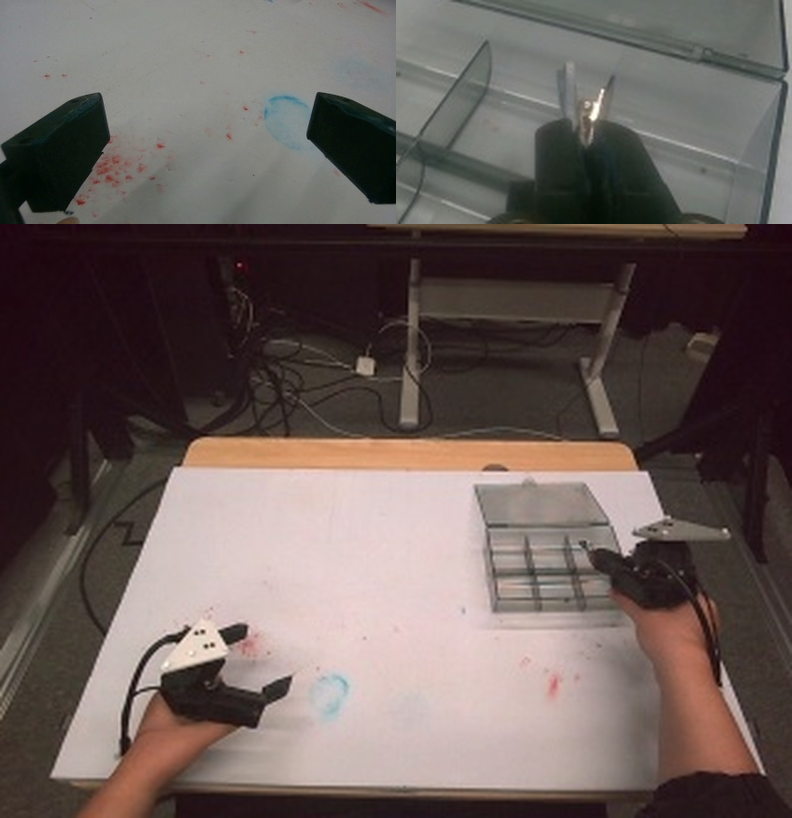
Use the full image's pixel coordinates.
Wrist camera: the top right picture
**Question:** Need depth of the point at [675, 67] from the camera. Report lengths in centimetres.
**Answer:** roughly 18.0 centimetres

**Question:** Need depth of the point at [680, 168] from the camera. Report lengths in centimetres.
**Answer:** roughly 18.8 centimetres

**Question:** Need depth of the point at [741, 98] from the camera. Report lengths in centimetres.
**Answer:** roughly 17.9 centimetres

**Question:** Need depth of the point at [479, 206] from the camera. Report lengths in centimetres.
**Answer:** roughly 17.1 centimetres

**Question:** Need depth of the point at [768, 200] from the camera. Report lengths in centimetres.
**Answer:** roughly 13.5 centimetres

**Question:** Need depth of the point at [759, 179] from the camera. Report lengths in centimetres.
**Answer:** roughly 15.0 centimetres

